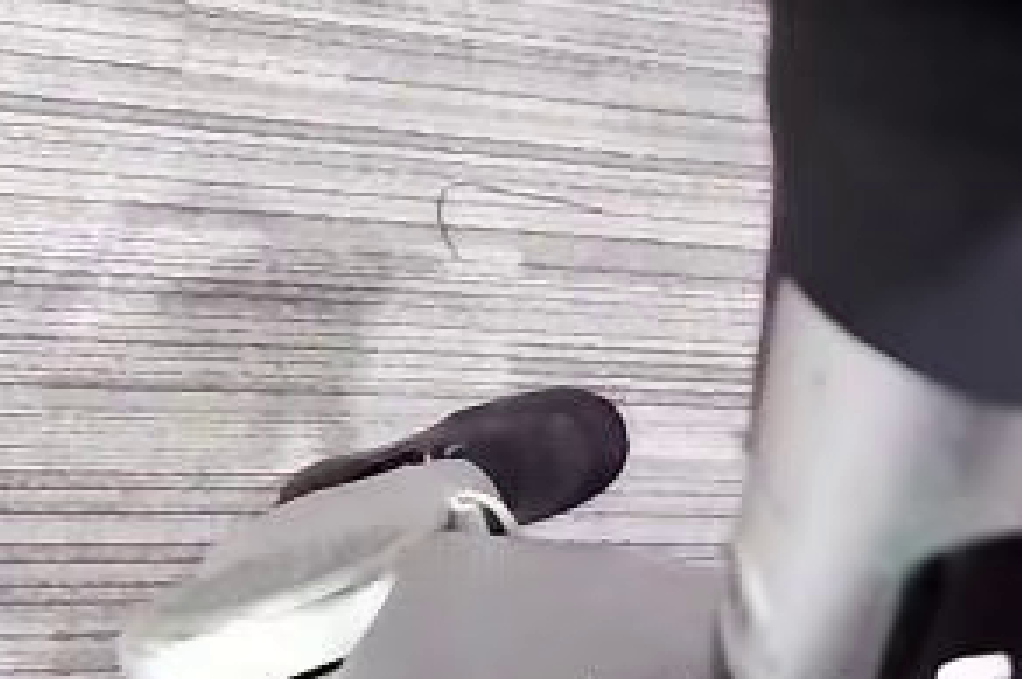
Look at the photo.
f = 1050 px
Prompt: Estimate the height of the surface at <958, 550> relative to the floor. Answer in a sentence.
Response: The surface at <958, 550> is 51 centimetres above the floor.

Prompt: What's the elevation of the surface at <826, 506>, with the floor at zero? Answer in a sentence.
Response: Relative to the floor, the height of the surface at <826, 506> is 50 centimetres.

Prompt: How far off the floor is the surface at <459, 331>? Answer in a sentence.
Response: Relative to the floor, the height of the surface at <459, 331> is 0 centimetres.

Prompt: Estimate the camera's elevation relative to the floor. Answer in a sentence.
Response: The camera is 58 centimetres above the floor.

